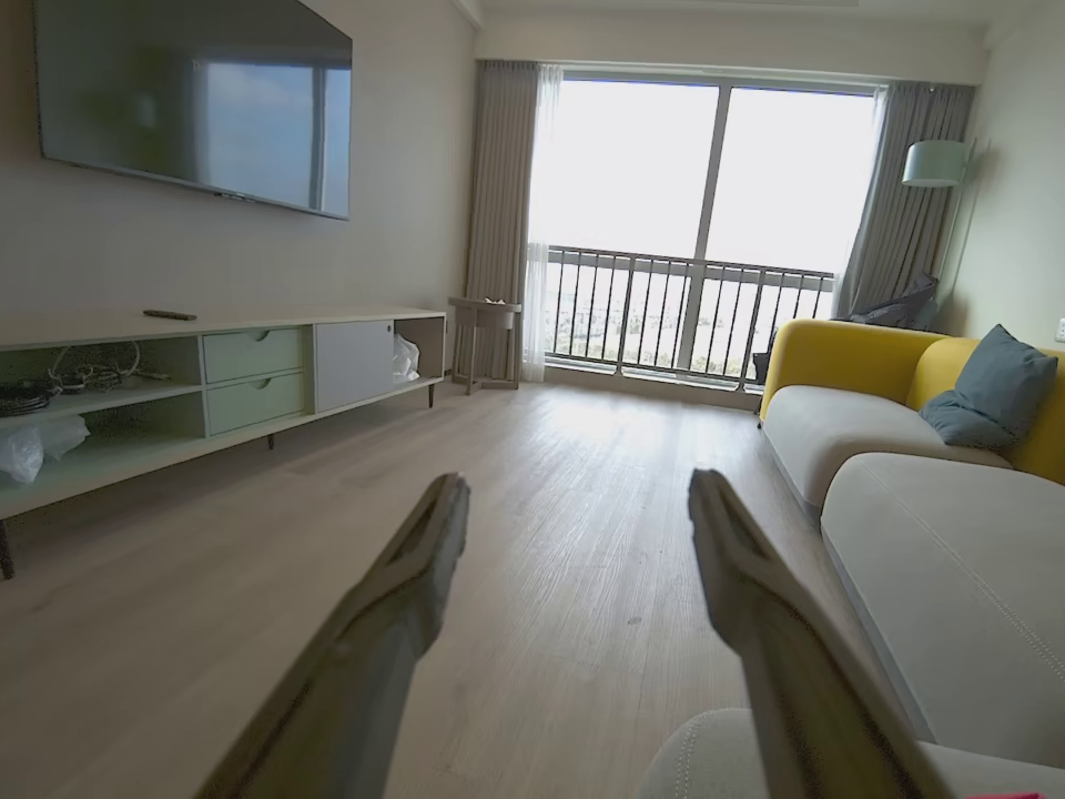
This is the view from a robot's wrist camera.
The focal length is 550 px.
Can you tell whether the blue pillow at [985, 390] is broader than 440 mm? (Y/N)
N

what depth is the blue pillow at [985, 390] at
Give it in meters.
about 1.488 m

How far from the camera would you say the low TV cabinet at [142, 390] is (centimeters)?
about 132.7 cm

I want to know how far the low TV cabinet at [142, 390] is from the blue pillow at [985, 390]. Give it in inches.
about 86.7 in

